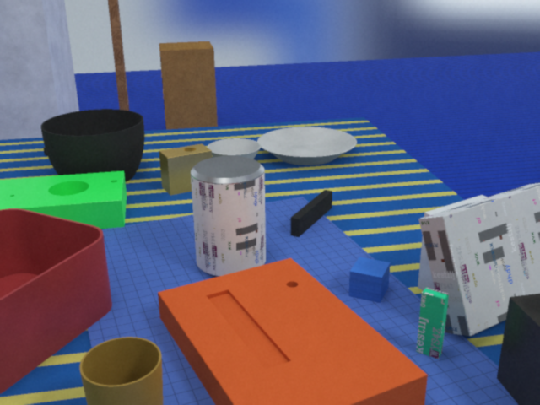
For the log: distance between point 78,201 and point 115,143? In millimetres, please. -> approximately 131 millimetres
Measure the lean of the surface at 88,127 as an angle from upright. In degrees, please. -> approximately 5°
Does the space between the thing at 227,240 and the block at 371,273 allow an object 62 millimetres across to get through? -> yes
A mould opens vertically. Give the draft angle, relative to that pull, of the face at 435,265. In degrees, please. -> approximately 0°
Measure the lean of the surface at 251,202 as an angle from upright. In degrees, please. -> approximately 0°
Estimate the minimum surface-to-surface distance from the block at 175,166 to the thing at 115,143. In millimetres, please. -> approximately 40 millimetres
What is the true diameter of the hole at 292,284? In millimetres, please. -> approximately 11 millimetres
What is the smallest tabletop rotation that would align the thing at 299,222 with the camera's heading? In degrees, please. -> approximately 29°
